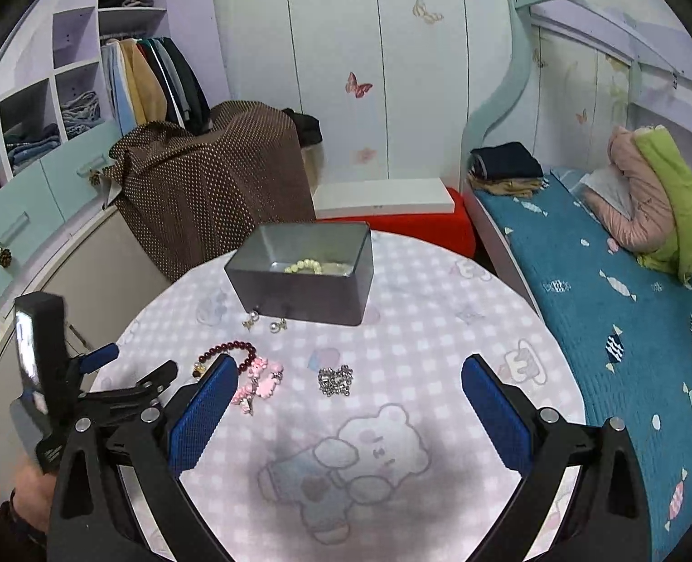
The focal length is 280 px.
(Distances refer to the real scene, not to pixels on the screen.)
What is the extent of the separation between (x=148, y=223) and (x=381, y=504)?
96.6 cm

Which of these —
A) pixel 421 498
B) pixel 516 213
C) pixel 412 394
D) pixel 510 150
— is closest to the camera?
pixel 421 498

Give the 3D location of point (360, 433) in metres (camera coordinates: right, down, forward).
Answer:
(0.011, 0.122, 0.201)

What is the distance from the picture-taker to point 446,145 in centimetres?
118.8

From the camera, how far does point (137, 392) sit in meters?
0.151

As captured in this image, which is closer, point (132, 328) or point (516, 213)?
point (132, 328)

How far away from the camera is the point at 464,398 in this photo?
8.15 inches

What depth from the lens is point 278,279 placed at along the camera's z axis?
264mm

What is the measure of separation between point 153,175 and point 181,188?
0.117m

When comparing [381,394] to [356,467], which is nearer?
[356,467]

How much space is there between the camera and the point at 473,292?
29.6 centimetres

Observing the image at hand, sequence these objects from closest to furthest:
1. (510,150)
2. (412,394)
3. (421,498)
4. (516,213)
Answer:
(421,498) → (412,394) → (516,213) → (510,150)

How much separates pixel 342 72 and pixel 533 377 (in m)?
1.314

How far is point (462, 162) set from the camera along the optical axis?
47.91 inches

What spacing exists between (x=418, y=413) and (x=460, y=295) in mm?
146

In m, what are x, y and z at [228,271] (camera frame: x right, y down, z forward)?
(-0.124, -0.010, 0.277)

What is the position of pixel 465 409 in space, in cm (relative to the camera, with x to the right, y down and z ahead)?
(9.9, 10.7, 20.0)

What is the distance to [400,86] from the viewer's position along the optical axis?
102.5cm

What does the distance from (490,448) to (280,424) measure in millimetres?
174

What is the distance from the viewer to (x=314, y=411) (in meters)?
0.220

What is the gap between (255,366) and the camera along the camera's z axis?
25.4cm

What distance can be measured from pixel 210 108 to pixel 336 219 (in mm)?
850

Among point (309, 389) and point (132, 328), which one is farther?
point (132, 328)
